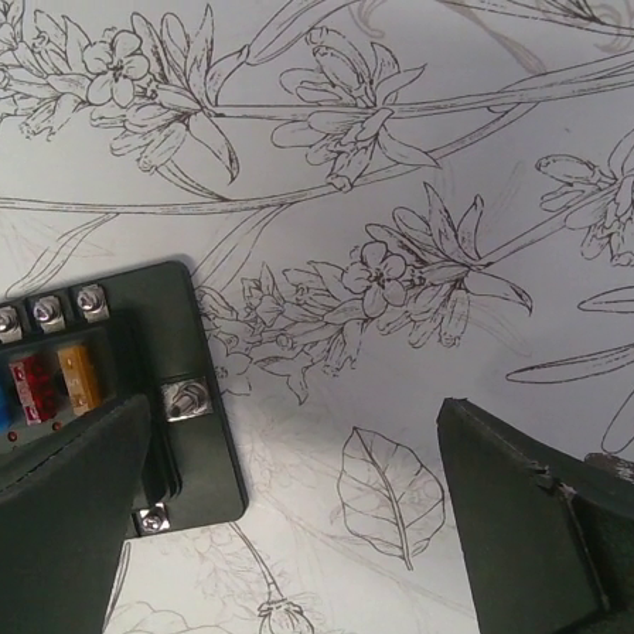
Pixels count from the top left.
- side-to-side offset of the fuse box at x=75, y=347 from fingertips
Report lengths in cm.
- Just about 5.7 centimeters left.
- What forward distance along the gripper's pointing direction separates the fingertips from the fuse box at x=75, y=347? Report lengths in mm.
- Still 16 millimeters.
